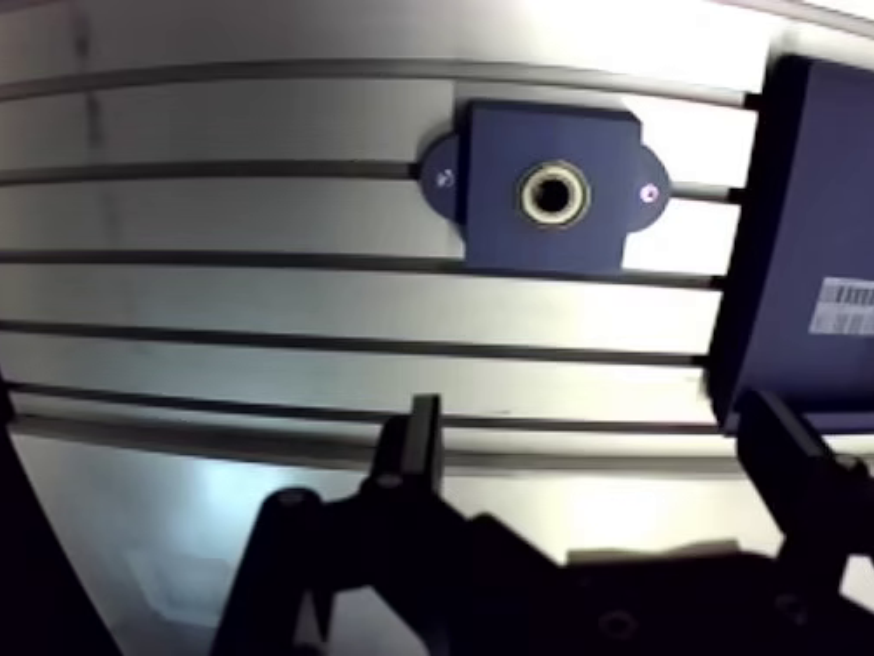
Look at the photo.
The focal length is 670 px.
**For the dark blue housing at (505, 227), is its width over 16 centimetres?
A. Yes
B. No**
B. No

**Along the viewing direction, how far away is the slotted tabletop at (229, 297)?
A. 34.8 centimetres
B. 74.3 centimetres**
A. 34.8 centimetres

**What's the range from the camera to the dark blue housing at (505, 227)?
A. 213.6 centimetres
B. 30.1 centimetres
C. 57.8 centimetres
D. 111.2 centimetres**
B. 30.1 centimetres

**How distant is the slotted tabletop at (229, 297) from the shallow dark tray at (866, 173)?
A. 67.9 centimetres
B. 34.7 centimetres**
B. 34.7 centimetres

